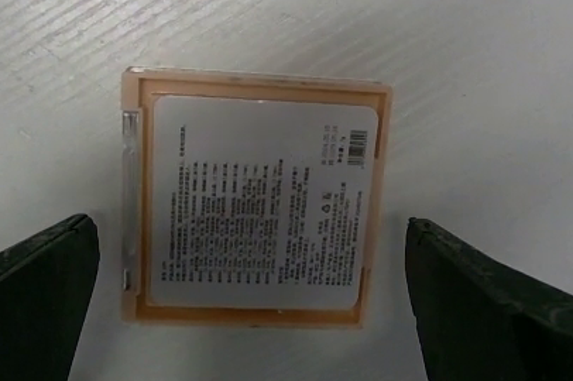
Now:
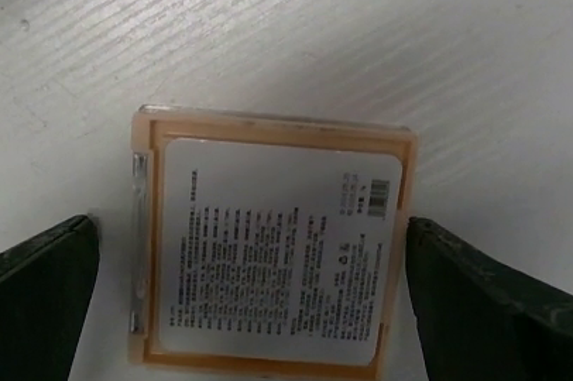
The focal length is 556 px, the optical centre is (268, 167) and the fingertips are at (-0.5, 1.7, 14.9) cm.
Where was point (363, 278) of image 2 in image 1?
[345, 225]
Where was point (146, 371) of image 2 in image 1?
[139, 328]
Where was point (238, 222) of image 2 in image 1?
[226, 175]
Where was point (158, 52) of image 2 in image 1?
[143, 16]
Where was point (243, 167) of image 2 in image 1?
[229, 121]
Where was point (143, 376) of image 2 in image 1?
[136, 334]
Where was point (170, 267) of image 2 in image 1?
[160, 222]
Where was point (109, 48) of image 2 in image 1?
[94, 12]
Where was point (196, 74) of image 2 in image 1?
[180, 36]
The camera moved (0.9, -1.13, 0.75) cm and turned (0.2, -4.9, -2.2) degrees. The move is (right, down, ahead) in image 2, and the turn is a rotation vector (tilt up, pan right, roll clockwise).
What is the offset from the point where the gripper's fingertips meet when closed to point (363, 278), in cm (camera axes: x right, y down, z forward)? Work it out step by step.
Same point in image 1: (345, 225)
Lens distortion: small
With the camera's turn undone = (345, 225) rotated by (-0.2, 4.9, 2.2) degrees = (392, 232)
Parallax in y = 232 - 278 = -46 px
Pixels from centre = 232 - 167 = 65 px
Depth = (focal length · move down - pixels from centre · move ahead) / parallax = (556 · (-1.13) - 65 · 0.75) / (-46) = (-628.28 - 48.75) / (-46) = -677.03 / (-46) = 14.7 cm
Right of the camera = (x - centre x) · depth / focal length = (363 - 268) · 14.7 / 556 = 2.5 cm
Down from the camera = (y - centre y) · depth / focal length = (278 - 167) · 14.7 / 556 = 2.9 cm
Offset = (right, down, depth) - fingertips = (2.5, 2.9, 14.7) - (-0.5, 1.7, 14.9) = (3.0, 1.2, -0.2) cm
Between the fingers? maybe
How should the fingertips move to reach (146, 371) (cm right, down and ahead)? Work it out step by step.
Same point in image 1: (139, 328)
Lens distortion: small
With the camera's turn undone = (139, 328) rotated by (-0.2, 4.9, 2.2) degrees = (182, 323)
Parallax in y = 323 - 371 = -48 px
Pixels from centre = 323 - 167 = 156 px
Depth = (focal length · move down - pixels from centre · move ahead) / parallax = (556 · (-1.13) - 156 · 0.75) / (-48) = (-628.28 - 117) / (-48) = -745.28 / (-48) = 15.5 cm
Right of the camera = (x - centre x) · depth / focal length = (146 - 268) · 15.5 / 556 = -3.4 cm
Down from the camera = (y - centre y) · depth / focal length = (371 - 167) · 15.5 / 556 = 5.7 cm
Offset = (right, down, depth) - fingertips = (-3.4, 5.7, 15.5) - (-0.5, 1.7, 14.9) = (-2.9, 4.0, 0.6) cm
Between the fingers? no
